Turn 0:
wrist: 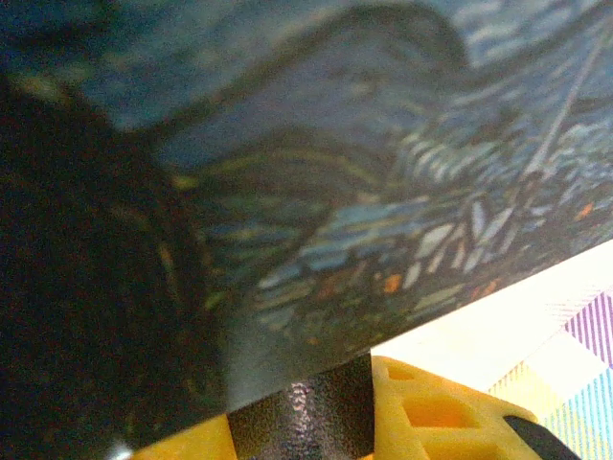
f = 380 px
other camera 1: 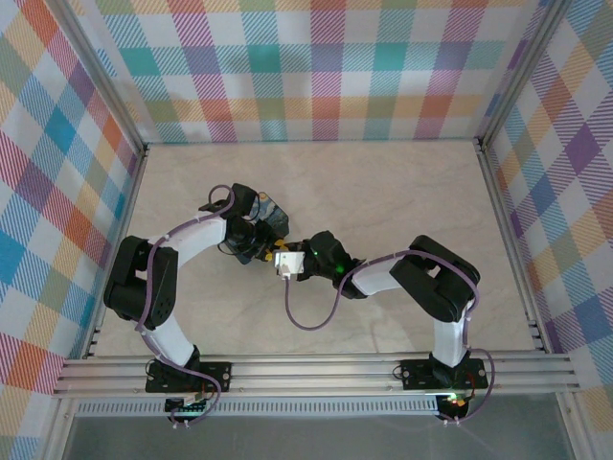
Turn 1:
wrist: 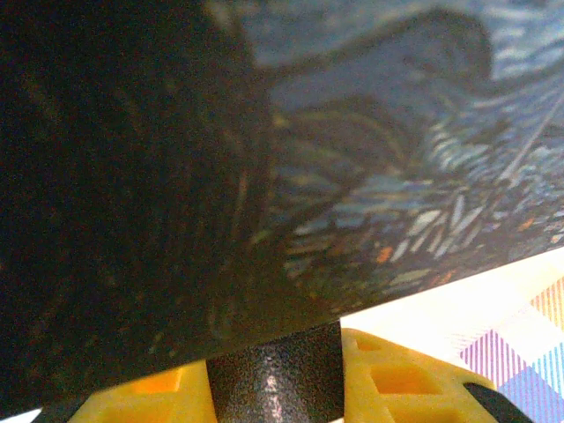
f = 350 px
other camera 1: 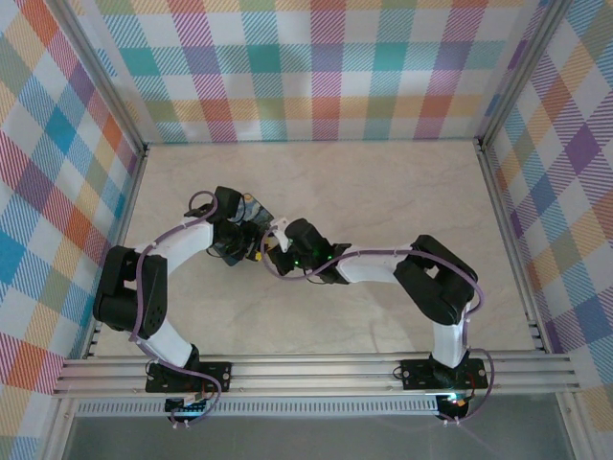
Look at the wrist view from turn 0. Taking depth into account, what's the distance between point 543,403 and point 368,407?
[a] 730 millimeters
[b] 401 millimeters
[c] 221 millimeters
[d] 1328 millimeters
a
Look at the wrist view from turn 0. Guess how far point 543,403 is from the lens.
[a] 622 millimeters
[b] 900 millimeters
a
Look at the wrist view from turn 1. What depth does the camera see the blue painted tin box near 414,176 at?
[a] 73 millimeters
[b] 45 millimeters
b
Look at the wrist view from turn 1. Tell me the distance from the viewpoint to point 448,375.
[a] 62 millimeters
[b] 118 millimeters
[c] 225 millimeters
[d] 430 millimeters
a
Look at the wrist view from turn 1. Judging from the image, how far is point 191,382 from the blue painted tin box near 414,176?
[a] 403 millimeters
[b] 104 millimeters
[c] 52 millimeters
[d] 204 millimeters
c
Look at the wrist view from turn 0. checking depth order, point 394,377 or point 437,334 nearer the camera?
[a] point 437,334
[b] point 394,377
b
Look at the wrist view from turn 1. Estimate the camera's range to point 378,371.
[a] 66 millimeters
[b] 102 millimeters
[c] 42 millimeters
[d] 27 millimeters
a
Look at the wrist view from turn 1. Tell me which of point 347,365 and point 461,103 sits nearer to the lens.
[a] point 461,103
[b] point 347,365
a
